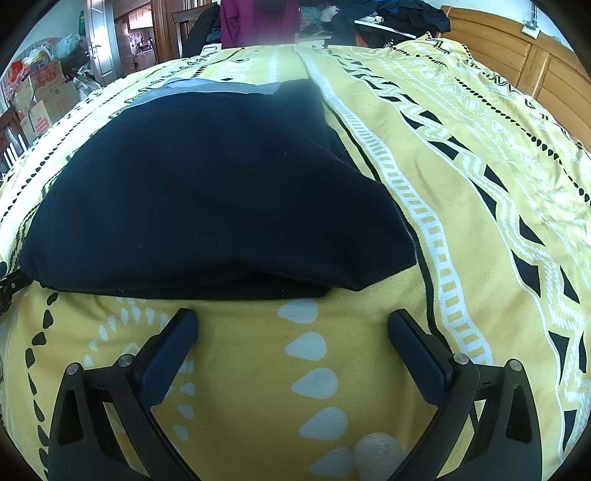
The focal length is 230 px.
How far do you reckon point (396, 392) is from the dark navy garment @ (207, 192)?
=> roughly 116 millimetres
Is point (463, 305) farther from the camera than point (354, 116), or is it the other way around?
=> point (354, 116)
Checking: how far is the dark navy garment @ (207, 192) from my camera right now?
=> roughly 90 millimetres
